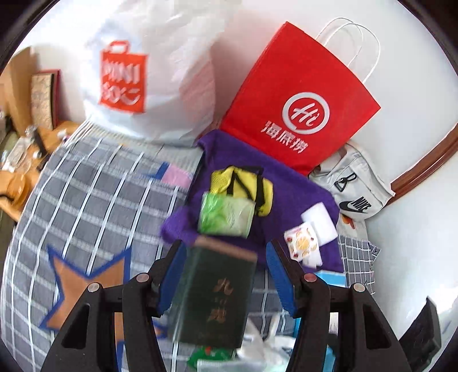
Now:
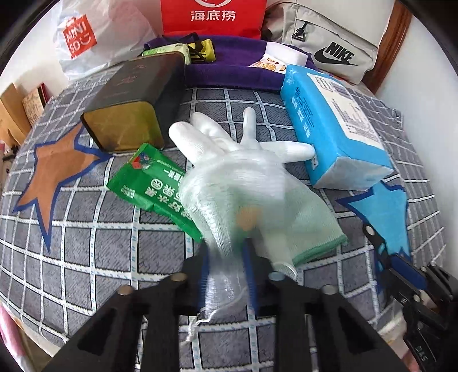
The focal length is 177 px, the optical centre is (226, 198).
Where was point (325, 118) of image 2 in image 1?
hidden
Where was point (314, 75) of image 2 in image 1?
hidden
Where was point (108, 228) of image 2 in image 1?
out of view
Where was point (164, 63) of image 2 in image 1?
[246, 289]
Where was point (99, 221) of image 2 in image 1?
out of view
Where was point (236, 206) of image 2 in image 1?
out of view
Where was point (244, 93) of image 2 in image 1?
hidden
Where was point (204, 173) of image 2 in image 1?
out of view
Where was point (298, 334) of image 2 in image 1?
on the gripper
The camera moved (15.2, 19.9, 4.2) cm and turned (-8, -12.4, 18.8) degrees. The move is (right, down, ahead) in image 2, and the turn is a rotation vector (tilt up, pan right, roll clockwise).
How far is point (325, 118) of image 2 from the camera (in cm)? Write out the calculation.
Match in image 1: hidden, so can't triangulate
Depth by eye ≈ 12.3 cm
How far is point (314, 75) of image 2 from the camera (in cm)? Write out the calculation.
Match in image 1: hidden, so can't triangulate
Depth by eye ≈ 15.5 cm
